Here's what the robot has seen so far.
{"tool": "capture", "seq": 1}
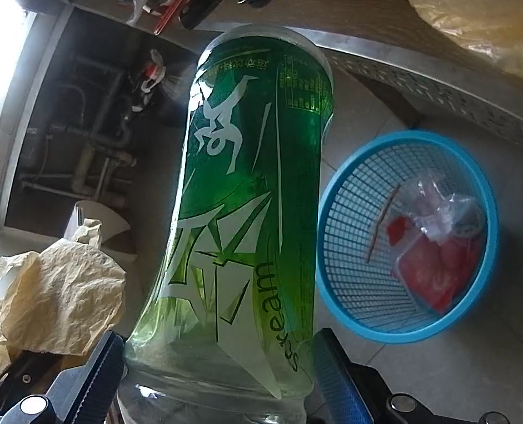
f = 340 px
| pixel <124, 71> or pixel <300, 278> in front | Pixel <300, 278>. |
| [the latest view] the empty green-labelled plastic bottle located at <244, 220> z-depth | 10.6 cm. |
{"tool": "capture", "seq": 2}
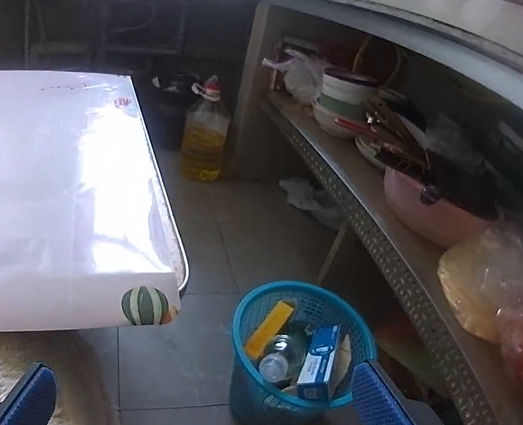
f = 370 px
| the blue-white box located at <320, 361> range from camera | 51.8 cm. |
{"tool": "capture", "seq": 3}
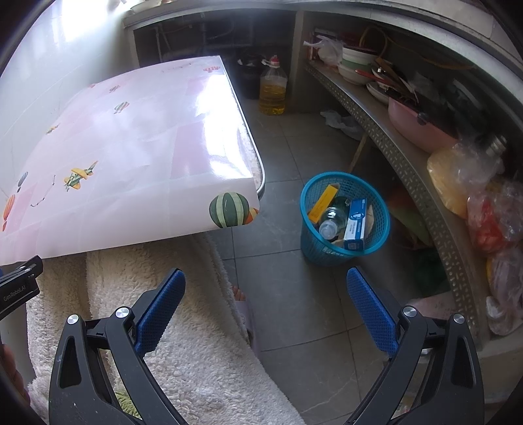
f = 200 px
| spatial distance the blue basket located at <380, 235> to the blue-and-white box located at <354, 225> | 9.0 cm. |
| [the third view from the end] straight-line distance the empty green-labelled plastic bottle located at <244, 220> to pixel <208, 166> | 2.4 cm. |
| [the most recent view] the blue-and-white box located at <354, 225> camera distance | 44.2 cm. |
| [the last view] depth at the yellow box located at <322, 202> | 51.1 cm. |
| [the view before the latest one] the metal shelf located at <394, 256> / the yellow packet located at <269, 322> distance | 23.5 cm. |
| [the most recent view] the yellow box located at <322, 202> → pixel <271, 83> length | 82.4 cm. |
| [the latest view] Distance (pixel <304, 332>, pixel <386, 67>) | 82.1 cm. |
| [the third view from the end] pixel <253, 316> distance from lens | 9.4 cm. |
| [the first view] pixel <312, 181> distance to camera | 12.0 cm. |
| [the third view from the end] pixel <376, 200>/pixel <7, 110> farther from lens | Pixel <7, 110>. |
